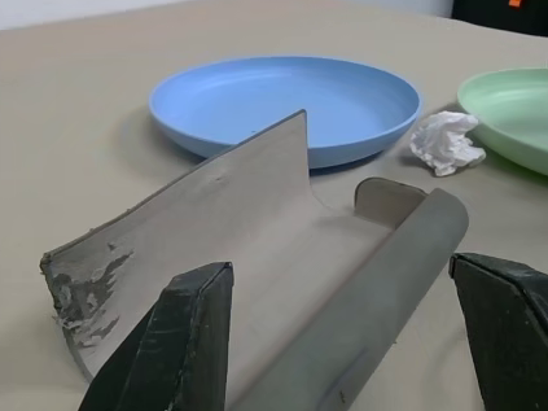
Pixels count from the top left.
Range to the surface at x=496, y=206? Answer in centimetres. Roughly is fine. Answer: 27 centimetres
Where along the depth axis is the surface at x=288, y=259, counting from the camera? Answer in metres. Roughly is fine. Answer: 0.23 metres
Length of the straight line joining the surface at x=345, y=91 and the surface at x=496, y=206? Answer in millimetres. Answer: 178 millimetres
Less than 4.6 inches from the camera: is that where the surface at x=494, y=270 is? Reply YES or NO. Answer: YES
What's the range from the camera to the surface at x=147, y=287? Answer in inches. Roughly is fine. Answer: 7 inches
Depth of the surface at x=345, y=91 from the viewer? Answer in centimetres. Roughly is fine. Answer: 41 centimetres
